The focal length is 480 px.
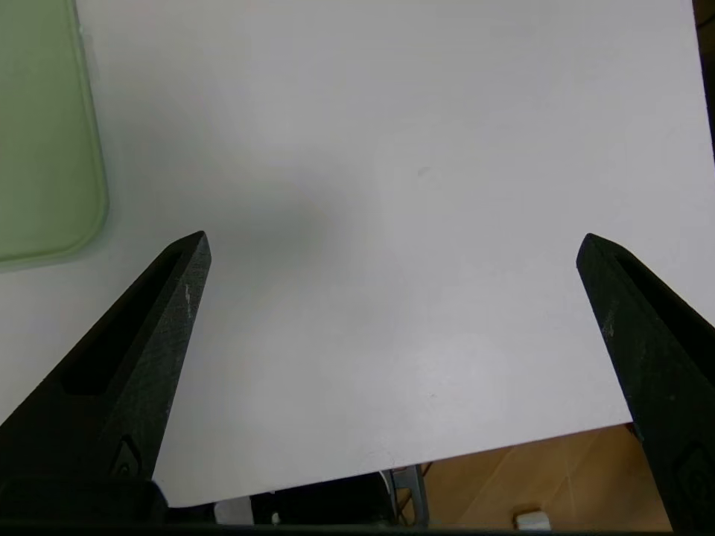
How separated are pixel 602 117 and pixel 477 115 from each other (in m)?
0.09

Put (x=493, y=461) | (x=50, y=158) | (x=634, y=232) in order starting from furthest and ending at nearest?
(x=493, y=461) → (x=634, y=232) → (x=50, y=158)

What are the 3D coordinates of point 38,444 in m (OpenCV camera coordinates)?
(-0.047, 0.026, 0.070)

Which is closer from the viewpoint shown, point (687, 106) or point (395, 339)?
point (395, 339)

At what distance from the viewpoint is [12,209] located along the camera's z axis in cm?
29.2

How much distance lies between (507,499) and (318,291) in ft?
3.37

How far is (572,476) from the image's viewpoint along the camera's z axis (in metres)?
1.13

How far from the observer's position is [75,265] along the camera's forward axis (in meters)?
0.30

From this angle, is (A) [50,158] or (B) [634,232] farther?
(B) [634,232]

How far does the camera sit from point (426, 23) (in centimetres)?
32.0

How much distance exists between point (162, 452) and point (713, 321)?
0.38m

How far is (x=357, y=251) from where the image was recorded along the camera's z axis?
1.030 ft

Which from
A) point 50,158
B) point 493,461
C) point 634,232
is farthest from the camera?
point 493,461

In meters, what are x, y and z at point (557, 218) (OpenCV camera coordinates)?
(0.134, -0.033, 0.327)

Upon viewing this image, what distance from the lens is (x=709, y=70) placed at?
1.11 m

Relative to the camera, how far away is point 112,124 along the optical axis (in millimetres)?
300

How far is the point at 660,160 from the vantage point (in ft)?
1.10

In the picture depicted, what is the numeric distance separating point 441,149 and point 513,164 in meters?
0.05

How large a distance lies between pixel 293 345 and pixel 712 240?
0.30 meters

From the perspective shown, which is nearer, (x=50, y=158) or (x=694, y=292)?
(x=50, y=158)

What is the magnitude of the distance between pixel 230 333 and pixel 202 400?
0.151 feet

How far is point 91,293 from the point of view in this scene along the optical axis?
0.978 feet

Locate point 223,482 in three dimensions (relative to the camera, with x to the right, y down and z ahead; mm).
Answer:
(-86, 138, 306)
